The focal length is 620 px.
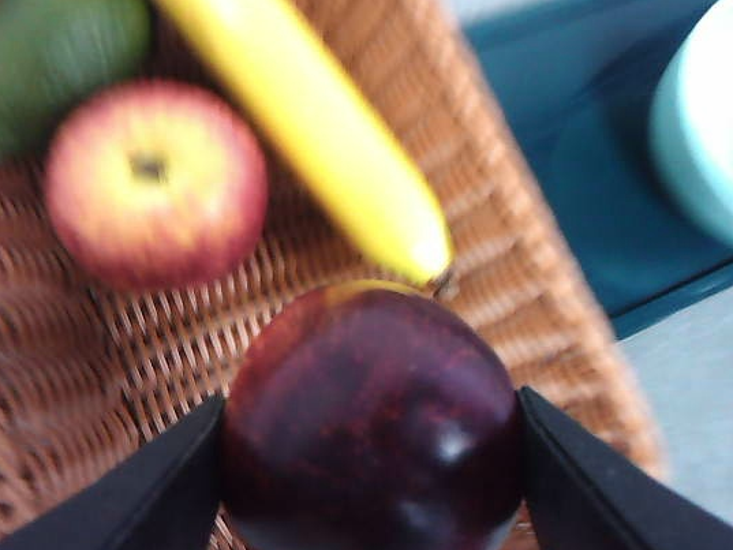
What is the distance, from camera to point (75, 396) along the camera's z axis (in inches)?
8.46

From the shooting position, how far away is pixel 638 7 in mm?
310

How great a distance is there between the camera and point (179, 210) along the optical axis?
186 millimetres

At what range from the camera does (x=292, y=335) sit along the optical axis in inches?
4.19

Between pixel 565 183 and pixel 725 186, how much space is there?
64 millimetres

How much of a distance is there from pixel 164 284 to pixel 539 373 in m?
0.135

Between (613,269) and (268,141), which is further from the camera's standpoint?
(613,269)

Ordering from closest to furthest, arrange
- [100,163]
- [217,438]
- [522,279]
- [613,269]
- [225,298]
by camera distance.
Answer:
[217,438], [100,163], [522,279], [225,298], [613,269]

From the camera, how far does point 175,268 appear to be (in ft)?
0.632

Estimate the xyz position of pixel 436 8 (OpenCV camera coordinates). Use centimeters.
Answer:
(2.6, -9.9, 22.8)

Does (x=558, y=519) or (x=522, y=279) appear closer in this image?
(x=558, y=519)

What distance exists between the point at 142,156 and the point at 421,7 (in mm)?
115

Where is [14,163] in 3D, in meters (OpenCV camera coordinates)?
(-0.130, -0.041, 0.230)

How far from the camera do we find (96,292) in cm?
24.0

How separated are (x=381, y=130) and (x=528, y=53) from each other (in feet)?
0.356

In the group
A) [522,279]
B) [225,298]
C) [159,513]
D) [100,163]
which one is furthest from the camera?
[225,298]

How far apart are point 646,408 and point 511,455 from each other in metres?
0.200

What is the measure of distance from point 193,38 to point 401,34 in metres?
0.077

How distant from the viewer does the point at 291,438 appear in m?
0.096

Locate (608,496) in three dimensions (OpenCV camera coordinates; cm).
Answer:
(3.2, 2.9, 8.3)

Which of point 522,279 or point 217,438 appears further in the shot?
point 522,279

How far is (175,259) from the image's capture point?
190 mm

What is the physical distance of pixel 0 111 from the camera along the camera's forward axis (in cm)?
20.7
